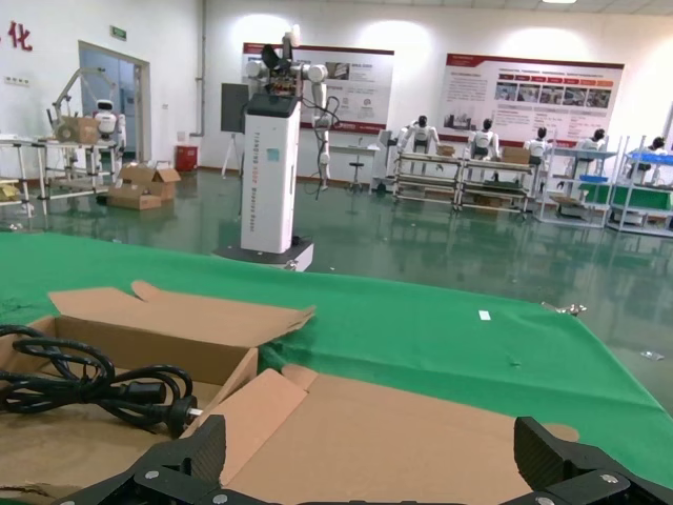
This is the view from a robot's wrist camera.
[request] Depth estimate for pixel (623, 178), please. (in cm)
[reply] 532.4 cm
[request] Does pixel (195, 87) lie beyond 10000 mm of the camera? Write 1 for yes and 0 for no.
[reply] 0
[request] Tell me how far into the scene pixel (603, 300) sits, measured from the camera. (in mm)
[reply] 3092 mm
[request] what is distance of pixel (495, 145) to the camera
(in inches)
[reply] 225.3 in
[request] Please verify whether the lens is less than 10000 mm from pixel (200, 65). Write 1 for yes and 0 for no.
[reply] 1
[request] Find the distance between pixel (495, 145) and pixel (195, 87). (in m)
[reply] 4.847 m
